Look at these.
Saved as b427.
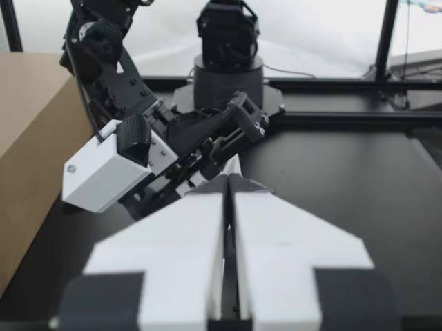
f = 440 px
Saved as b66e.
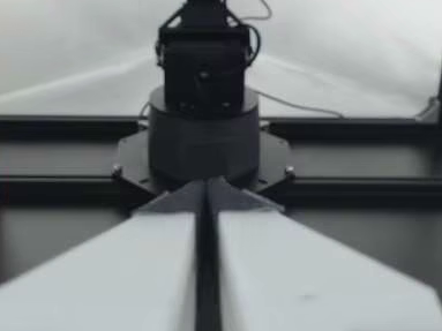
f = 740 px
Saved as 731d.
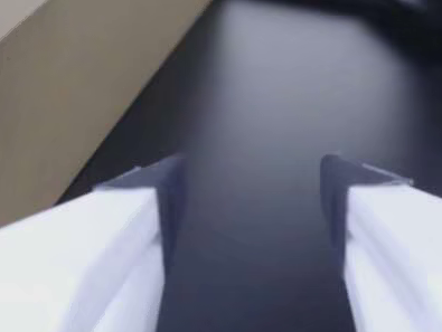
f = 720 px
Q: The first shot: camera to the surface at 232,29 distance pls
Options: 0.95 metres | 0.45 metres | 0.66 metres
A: 0.66 metres
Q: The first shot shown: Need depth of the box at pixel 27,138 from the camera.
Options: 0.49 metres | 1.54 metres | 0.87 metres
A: 0.49 metres
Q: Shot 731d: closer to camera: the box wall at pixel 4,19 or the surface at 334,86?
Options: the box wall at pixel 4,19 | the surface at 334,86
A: the box wall at pixel 4,19
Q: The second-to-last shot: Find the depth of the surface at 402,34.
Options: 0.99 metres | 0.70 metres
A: 0.99 metres
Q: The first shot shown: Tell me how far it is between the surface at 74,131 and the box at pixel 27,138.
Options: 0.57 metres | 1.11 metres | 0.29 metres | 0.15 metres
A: 0.15 metres
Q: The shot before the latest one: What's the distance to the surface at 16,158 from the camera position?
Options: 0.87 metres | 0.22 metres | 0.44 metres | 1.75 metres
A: 0.87 metres
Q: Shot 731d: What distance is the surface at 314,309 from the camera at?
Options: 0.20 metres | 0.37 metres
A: 0.37 metres
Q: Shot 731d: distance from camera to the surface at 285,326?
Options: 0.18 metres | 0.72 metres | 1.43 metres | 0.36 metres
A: 0.36 metres
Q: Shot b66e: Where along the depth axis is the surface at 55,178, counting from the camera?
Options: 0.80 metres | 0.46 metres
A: 0.80 metres
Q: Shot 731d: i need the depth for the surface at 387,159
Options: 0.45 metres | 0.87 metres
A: 0.45 metres
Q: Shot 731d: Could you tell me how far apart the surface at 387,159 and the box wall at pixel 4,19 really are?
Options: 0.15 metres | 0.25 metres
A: 0.25 metres
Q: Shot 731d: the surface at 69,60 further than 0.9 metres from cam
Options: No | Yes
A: No
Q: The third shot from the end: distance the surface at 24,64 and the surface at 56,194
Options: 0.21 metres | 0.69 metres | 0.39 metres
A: 0.21 metres
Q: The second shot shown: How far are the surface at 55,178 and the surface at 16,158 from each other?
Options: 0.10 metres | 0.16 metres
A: 0.10 metres
